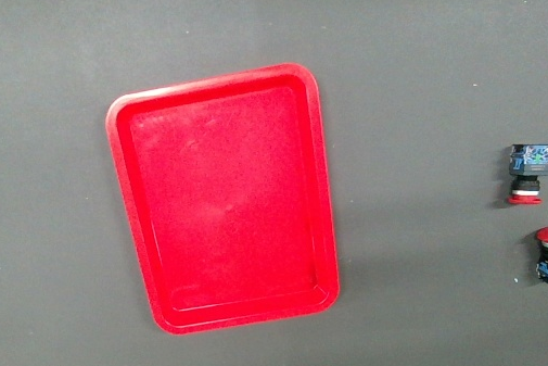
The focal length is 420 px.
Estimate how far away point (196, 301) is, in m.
0.618
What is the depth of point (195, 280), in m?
0.608
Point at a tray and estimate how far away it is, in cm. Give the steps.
Position in the image: (220, 155)
Opposite edges: (207, 80), (250, 321)
Span in pixels = √((250 − 207)² + (321 − 80)²) = 245 px
Actual span ≈ 33.2 cm
Distance from the camera = focal length × actual span ÷ span in pixels = 420 × 33.2 ÷ 245 = 56.9 cm
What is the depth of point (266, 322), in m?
0.627
